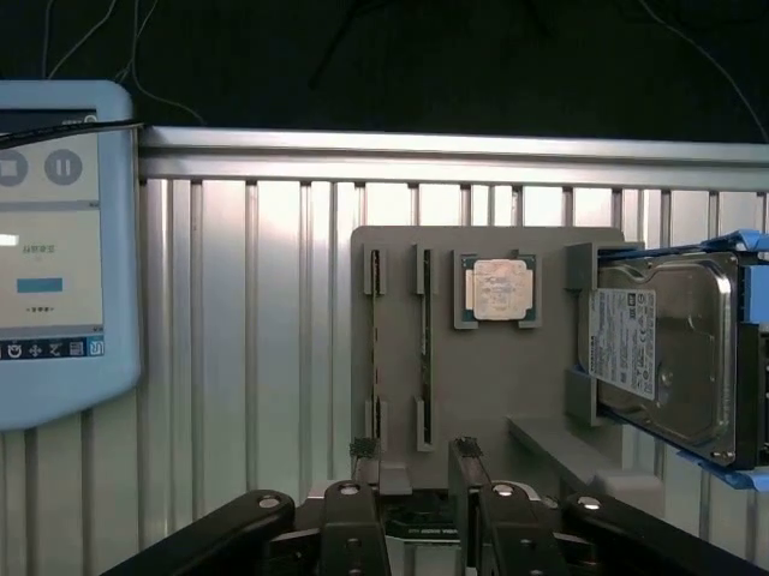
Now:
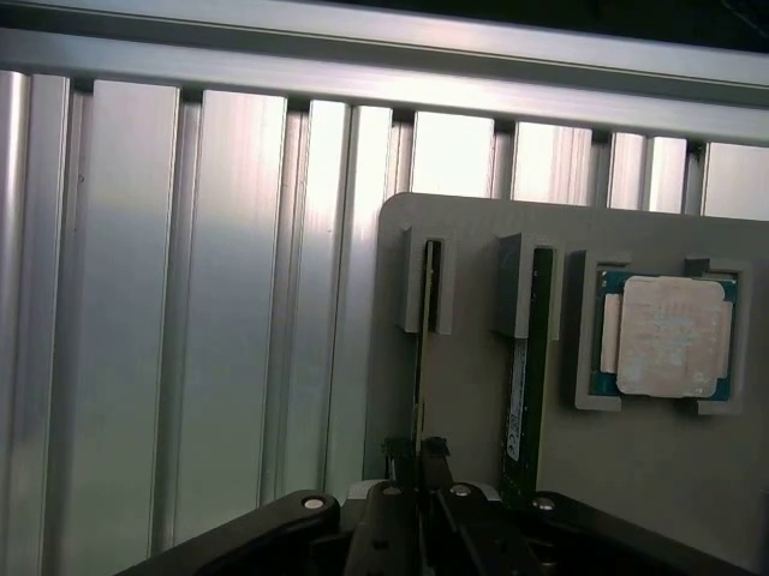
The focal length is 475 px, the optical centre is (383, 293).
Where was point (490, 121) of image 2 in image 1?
[405, 184]
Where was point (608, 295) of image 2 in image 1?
[467, 270]
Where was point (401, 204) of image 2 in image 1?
[360, 232]
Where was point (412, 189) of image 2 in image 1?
[367, 222]
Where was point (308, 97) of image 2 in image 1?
[309, 180]
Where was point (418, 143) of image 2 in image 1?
[368, 198]
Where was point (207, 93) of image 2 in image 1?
[258, 181]
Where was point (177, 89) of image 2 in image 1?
[243, 181]
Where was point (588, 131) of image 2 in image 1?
[457, 185]
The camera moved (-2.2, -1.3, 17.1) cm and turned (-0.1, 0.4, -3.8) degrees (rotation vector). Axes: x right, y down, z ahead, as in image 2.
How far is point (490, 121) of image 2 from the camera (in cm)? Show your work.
In image 1: (405, 184)
Lens distortion: small
With the camera's turn undone = (405, 184) rotated by (0.1, -0.4, 3.8) degrees = (409, 185)
Disparity in x = 409 - 490 = -81 px
Pixels from centre = 409 - 383 = 26 px
Depth = (focal length * move right - pixels from centre * move ahead) / disparity = (475 * (-2.2) - 26 * 17.1) / (-81) = (-1045 - 444.6) / (-81) = -1489.6 / (-81) = 18.4 cm
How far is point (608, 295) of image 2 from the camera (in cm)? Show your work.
In image 1: (467, 270)
Lens distortion: small
With the camera's turn undone = (467, 270) rotated by (0.1, -0.4, 3.8) degrees = (465, 275)
Disparity in x = 465 - 608 = -143 px
Pixels from centre = 465 - 383 = 82 px
Depth = (focal length * move right - pixels from centre * move ahead) / disparity = (475 * (-2.2) - 82 * 17.1) / (-143) = (-1045 - 1402.2) / (-143) = -2447.2 / (-143) = 17.1 cm
